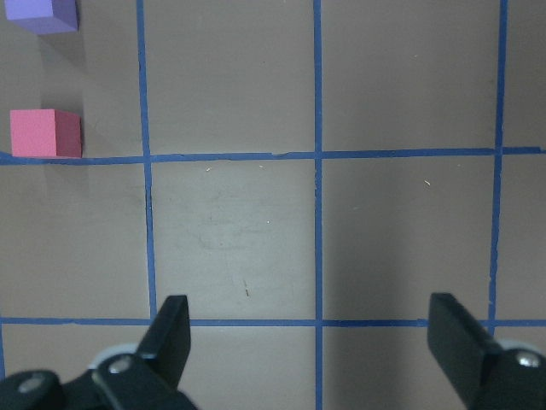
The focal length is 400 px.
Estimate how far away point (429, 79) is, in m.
0.530
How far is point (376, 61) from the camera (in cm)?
53.1
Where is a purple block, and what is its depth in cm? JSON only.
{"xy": [38, 16], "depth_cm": 49.7}
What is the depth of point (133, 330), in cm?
58.6
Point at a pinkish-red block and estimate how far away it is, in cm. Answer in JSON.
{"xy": [43, 132], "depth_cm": 50.6}
